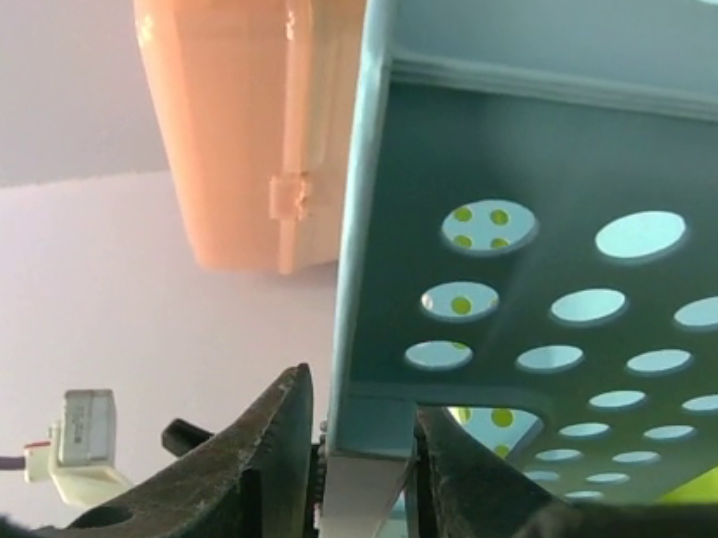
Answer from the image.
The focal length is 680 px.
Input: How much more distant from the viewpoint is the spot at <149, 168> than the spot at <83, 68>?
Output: Roughly 157 millimetres
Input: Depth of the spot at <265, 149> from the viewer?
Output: Roughly 557 millimetres
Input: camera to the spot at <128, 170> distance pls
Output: Roughly 906 millimetres
